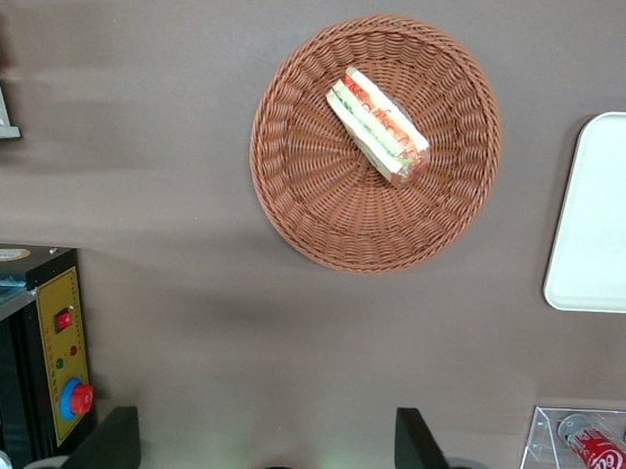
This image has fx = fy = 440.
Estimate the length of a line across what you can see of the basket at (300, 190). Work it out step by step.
True size ≈ 29.0 cm
Opposite edges: (251, 144), (500, 144)
Apparent size = 500 − 251 = 249 px
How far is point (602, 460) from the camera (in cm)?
58.8
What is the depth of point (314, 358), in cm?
66.0
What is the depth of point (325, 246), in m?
0.566
